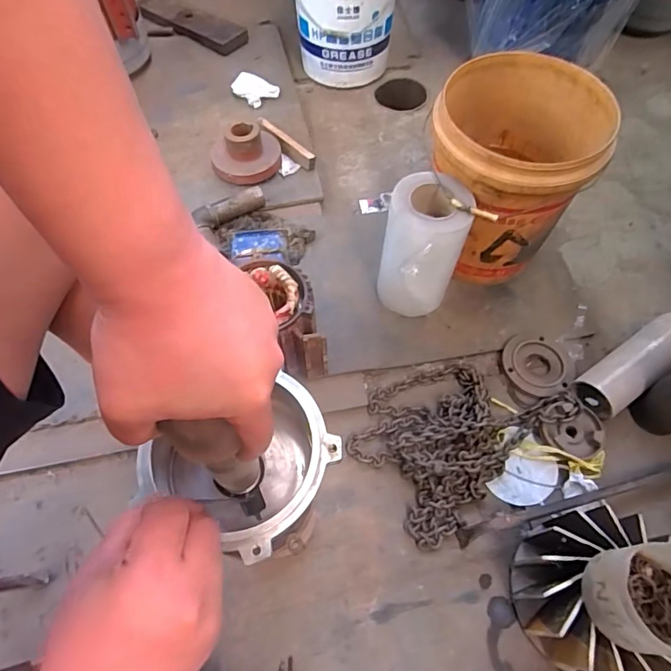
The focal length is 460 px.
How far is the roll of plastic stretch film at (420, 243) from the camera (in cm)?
84.7
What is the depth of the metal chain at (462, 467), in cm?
80.5
